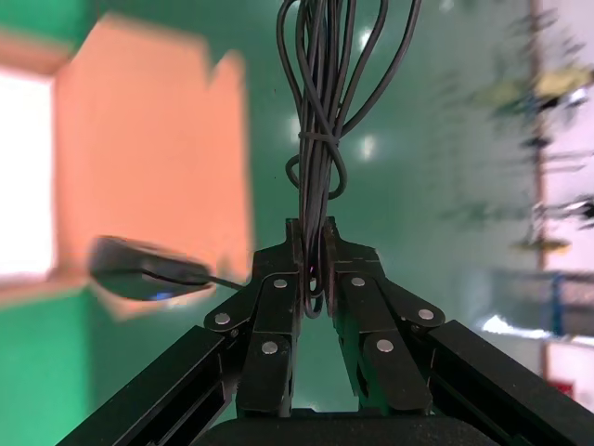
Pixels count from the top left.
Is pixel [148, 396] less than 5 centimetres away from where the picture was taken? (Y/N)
N
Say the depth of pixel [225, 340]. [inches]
3.8 inches
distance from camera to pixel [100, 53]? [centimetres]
41.5 centimetres
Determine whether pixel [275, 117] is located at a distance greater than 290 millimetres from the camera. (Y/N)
Y
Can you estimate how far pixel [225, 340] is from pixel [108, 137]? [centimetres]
38.7 centimetres
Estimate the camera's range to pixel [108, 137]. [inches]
16.4 inches
